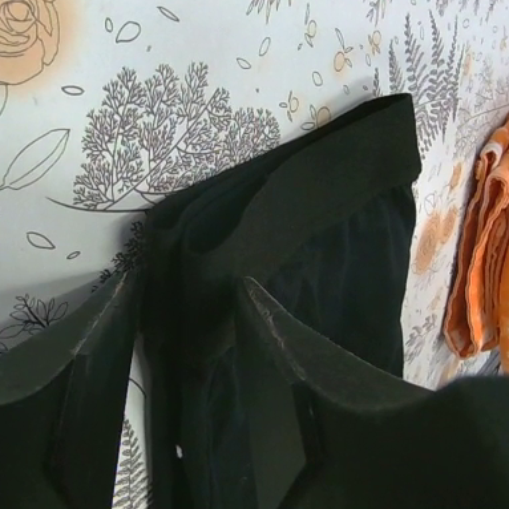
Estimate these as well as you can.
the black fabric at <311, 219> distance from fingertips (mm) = 75
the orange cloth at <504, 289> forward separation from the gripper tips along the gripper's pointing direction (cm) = 15.0
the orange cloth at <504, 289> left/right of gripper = right
